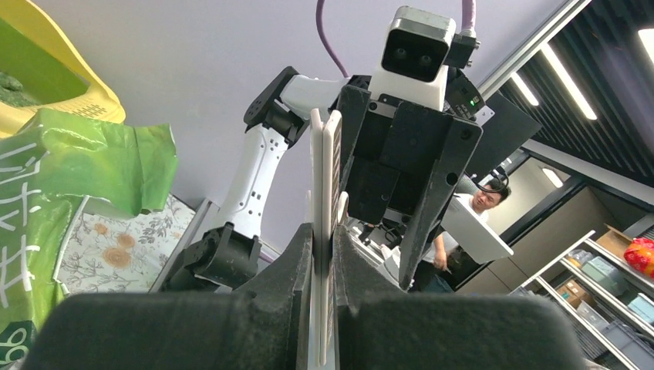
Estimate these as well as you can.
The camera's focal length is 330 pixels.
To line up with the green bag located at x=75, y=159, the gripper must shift left.
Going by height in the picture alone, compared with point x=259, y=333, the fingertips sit higher.
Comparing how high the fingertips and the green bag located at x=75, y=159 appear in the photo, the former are lower.
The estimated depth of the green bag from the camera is 27.4 centimeters.
